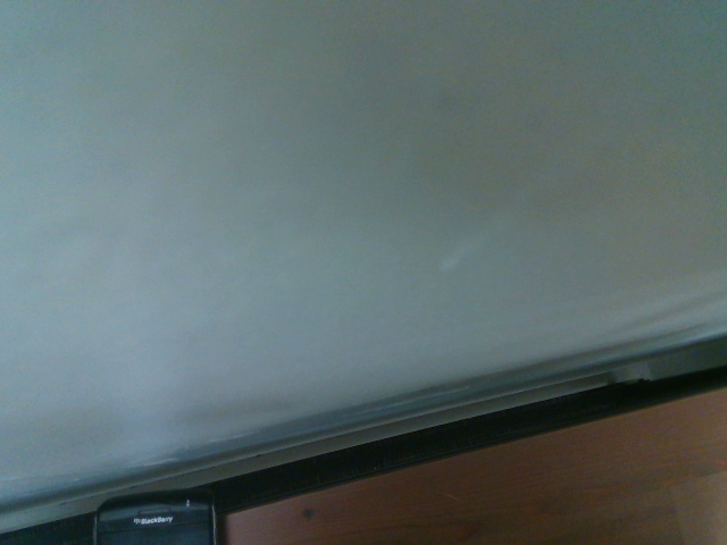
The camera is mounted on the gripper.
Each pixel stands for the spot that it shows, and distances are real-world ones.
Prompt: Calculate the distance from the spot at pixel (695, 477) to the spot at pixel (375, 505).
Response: about 17.1 cm

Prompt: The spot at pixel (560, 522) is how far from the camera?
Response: about 35.9 cm

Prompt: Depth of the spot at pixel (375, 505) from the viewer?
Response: about 35.3 cm

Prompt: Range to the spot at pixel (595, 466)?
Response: about 36.7 cm

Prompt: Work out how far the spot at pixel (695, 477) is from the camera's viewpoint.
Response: about 36.9 cm

